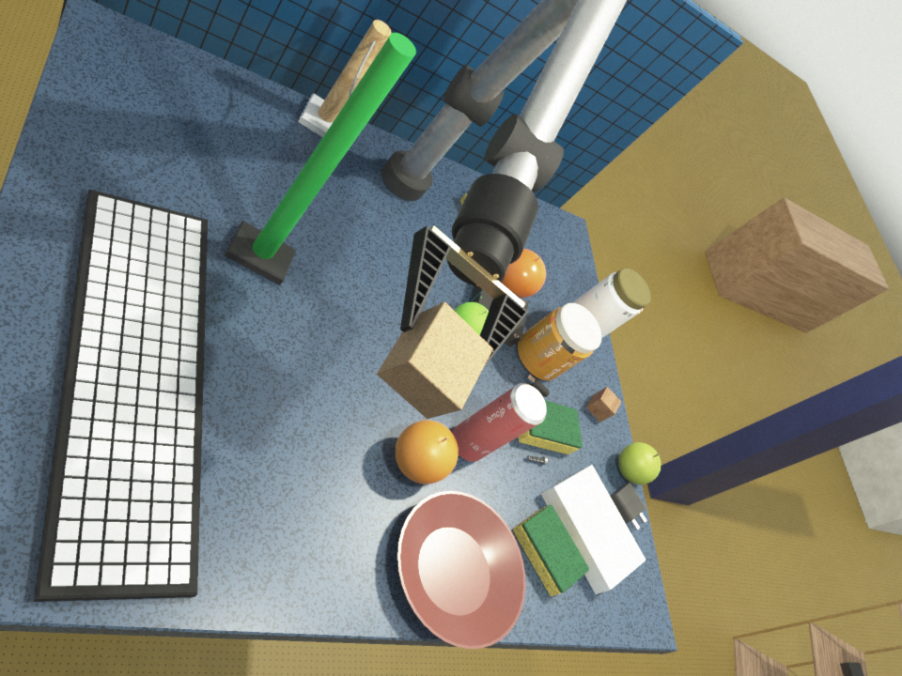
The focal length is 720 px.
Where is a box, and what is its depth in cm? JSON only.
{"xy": [436, 362], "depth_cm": 59.1}
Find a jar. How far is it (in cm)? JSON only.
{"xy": [616, 299], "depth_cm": 107.3}
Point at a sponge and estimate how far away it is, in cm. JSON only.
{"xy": [555, 430], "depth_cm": 100.5}
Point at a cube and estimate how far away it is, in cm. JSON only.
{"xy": [603, 404], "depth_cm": 109.4}
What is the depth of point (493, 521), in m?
0.881
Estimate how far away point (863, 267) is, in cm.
343.3
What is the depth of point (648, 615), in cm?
98.0
